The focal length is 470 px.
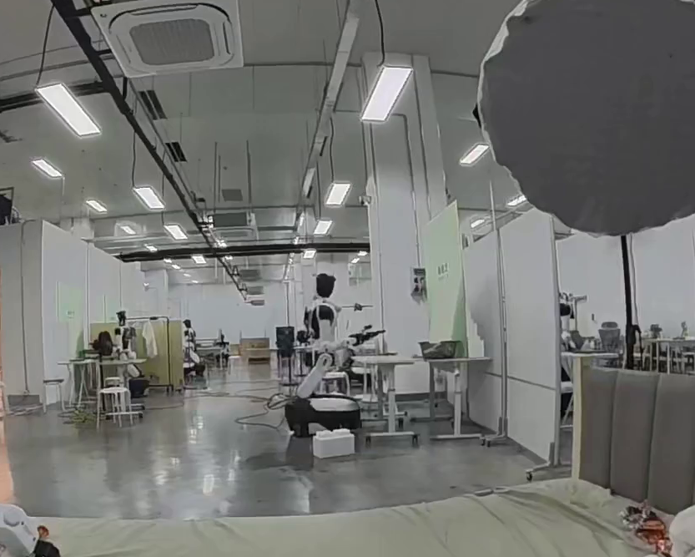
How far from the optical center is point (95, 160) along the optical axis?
23.811 feet

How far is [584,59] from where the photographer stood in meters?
1.172

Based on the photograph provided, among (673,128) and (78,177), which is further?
(78,177)

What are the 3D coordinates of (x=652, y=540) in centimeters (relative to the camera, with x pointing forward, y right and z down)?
(80.9, 70.5, 53.8)

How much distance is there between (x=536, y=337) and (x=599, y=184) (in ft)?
6.648

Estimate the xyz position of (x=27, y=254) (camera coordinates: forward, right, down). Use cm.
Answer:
(614.9, -484.6, -54.3)

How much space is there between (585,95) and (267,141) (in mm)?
7529

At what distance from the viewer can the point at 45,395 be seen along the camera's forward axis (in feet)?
18.715

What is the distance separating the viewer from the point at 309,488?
2848mm

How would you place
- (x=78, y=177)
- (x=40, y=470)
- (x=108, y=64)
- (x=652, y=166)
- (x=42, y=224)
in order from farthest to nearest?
(x=78, y=177) > (x=42, y=224) > (x=108, y=64) > (x=40, y=470) > (x=652, y=166)

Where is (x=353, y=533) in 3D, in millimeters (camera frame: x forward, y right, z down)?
(1036, 27, 613)

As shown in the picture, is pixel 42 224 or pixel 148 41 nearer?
pixel 148 41

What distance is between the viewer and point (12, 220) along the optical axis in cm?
644.6

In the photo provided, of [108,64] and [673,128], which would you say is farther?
[108,64]

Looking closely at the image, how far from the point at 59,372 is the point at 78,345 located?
2.022ft

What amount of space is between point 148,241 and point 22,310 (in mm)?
2390

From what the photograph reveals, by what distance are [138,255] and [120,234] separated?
737mm

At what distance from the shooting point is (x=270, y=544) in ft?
3.171

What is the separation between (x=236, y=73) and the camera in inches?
266.23

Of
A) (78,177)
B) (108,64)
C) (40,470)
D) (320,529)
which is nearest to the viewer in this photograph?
(320,529)

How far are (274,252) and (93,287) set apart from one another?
10.043 ft

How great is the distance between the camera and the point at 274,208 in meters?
8.299

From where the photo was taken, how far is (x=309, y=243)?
785.4 cm
